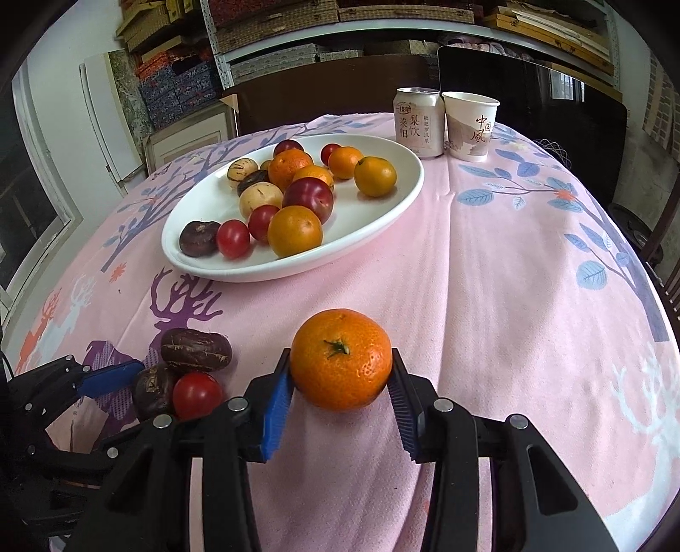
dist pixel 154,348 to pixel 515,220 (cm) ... 31.6
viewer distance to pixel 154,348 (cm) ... 16.2
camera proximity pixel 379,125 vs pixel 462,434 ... pixel 462,434
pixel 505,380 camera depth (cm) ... 11.2
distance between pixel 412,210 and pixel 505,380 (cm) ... 16.0
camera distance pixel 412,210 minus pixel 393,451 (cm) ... 11.4
